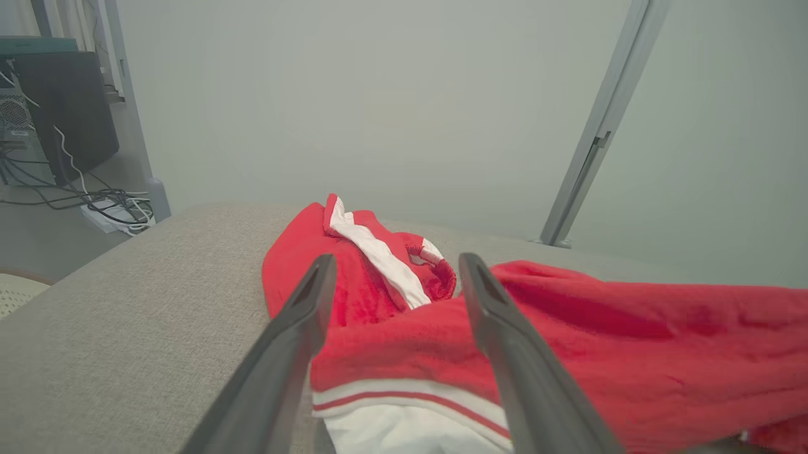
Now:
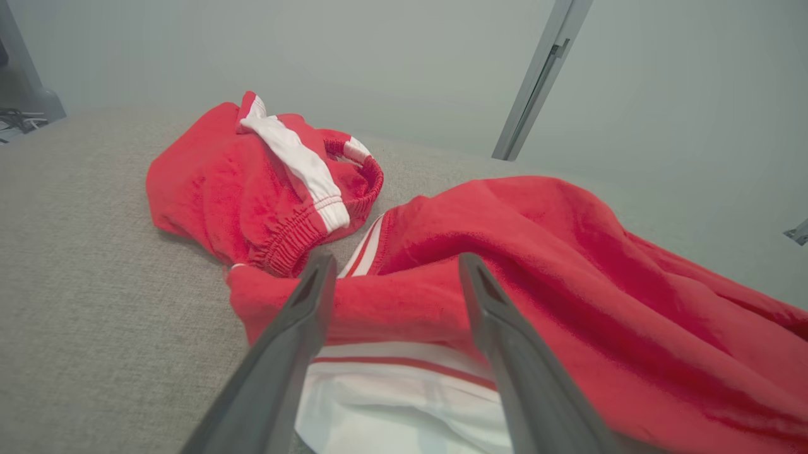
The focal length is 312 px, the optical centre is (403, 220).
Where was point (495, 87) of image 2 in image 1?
[541, 176]
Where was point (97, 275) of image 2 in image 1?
[227, 364]
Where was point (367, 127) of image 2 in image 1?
[421, 211]
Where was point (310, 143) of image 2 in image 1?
[397, 251]
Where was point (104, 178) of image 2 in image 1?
[223, 273]
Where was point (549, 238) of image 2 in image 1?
[619, 348]
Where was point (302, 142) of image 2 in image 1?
[390, 251]
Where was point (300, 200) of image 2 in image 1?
[398, 309]
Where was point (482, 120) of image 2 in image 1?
[530, 204]
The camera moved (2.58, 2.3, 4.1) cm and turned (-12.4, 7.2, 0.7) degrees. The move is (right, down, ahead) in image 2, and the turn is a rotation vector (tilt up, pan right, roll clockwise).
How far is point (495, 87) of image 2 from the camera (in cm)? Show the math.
In image 1: (541, 176)
Lens distortion: small
With the camera's turn undone = (541, 176) rotated by (12.4, -7.2, -0.7) degrees = (501, 106)
Disparity in y = 106 - 87 = 19 px
Pixels from centre = 106 - 220 = -114 px
Depth = (focal length * move down - pixels from centre * move ahead) / disparity = (312 * 2.3 - (-114) * 4.1) / 19 = (717.6 - (-467.4)) / 19 = 1185 / 19 = 62.4 cm
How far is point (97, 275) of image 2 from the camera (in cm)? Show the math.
In image 1: (227, 364)
Lens distortion: too large to triangulate
Depth ≈ 16.5 cm
